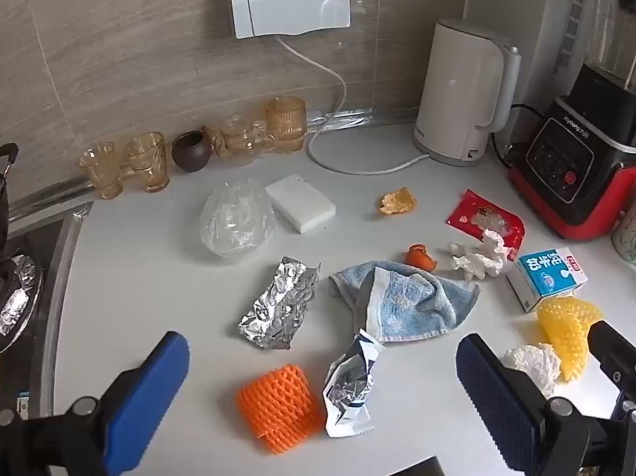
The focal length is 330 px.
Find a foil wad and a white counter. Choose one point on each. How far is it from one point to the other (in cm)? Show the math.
Foil wad: pixel (280, 305), depth ≈ 37.5 cm
White counter: pixel (200, 446), depth ≈ 26.7 cm
Offset in the image plane ≈ 15.0 cm
Depth offset = 37.5 - 26.7 = 10.8 cm
Distance = √(offset in the image plane² + depth offset²) = √(15.0² + 10.8²) = 18.5 cm
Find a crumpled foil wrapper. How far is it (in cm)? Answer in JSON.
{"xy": [352, 393], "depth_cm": 27.1}
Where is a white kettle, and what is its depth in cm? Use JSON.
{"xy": [464, 92], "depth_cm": 45.7}
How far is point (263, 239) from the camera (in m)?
0.414
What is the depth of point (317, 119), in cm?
62.0
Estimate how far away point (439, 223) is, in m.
0.463
